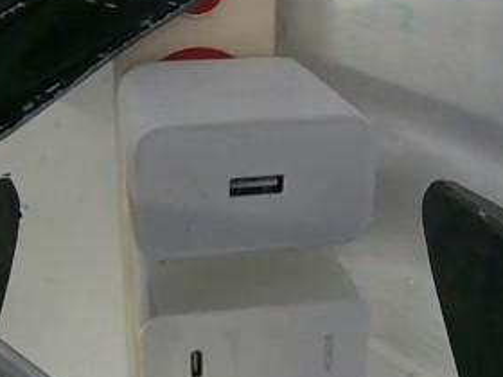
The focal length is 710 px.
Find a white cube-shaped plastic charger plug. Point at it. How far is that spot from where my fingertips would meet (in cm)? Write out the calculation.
Where the fingertips would meet: at (219, 198), depth: about 14.9 cm
White cube-shaped plastic charger plug: at (250, 157), depth: about 15.0 cm
Forward = object depth - fingertip depth = 15.0 - 14.9 = 0.1 cm
Right of the fingertips: about 0.7 cm
Down from the fingertips: about -0.9 cm
Distance = sqrt(forward^2 + right^2 + down^2) = sqrt(0.1^2 + 0.7^2 + (-0.9)^2) = 1.1 cm
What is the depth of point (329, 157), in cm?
15.3
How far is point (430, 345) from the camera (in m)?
0.230
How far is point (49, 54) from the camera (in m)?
0.184
